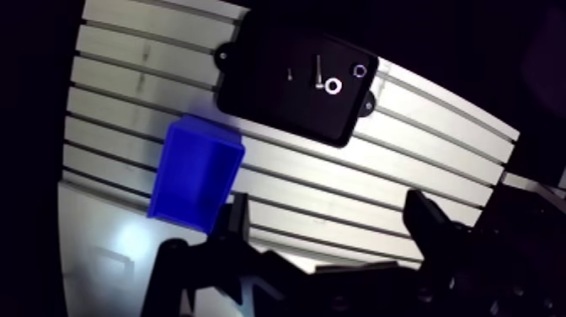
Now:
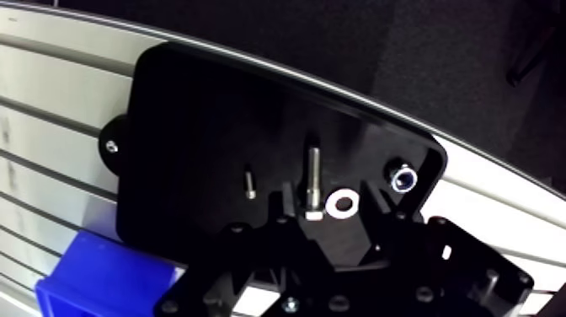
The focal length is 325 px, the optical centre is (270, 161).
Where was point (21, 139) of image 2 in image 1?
[157, 58]
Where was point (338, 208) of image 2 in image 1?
[330, 88]
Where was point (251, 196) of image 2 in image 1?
[290, 79]
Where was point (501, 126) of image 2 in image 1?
hidden
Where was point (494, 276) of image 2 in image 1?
on the gripper
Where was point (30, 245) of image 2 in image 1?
[136, 137]
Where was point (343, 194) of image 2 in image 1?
[332, 80]
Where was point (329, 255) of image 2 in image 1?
[329, 119]
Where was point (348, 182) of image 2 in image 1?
[334, 74]
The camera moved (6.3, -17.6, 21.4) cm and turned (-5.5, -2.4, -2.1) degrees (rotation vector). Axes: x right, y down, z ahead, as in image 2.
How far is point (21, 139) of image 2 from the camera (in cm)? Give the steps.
In image 1: (157, 58)
Lens distortion: too large to triangulate
Depth: about 20.3 cm
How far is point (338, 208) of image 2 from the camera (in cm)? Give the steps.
In image 1: (330, 88)
Lens distortion: small
Without the rotation = (330, 88) rotated by (5.5, 2.4, 2.1) degrees = (349, 56)
Shift in y = 56 - 208 = -152 px
Pixels from centre = 56 - 161 = -105 px
Depth = (focal length * move down - pixels from centre * move ahead) / shift = (325 * (-17.6) - (-105) * 21.4) / (-152) = (-5720 - (-2247)) / (-152) = -3473 / (-152) = 22.8 cm
